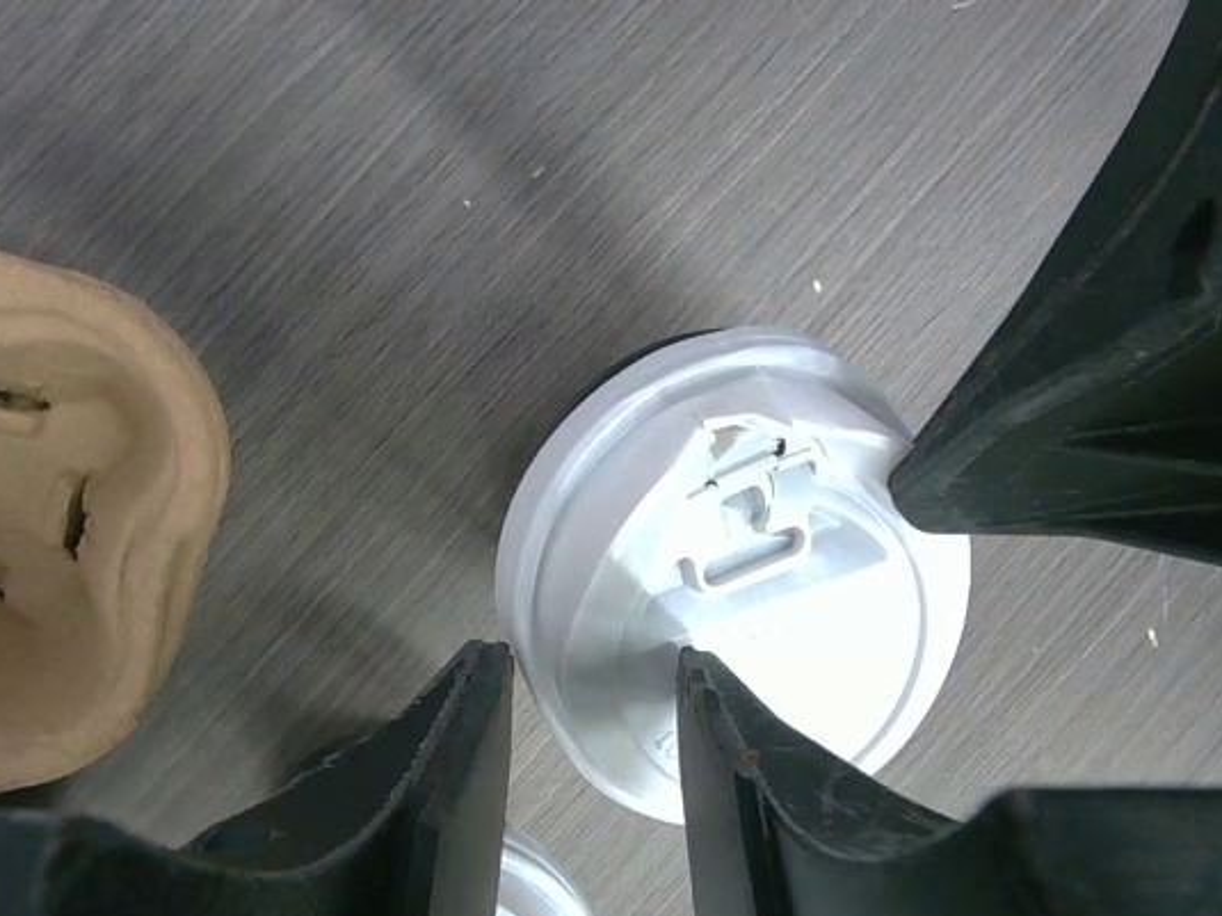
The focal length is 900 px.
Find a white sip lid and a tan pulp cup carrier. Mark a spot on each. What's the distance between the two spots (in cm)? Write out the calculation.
White sip lid: at (709, 508), depth ≈ 14.4 cm
Tan pulp cup carrier: at (53, 439), depth ≈ 20.8 cm
Gap in the image plane ≈ 14.8 cm
Depth gap = 20.8 - 14.4 = 6.4 cm
Distance = √(gap in the image plane² + depth gap²) = √(14.8² + 6.4²) = 16.1 cm
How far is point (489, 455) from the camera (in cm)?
25.8
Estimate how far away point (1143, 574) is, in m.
0.333
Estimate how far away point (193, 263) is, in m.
0.228
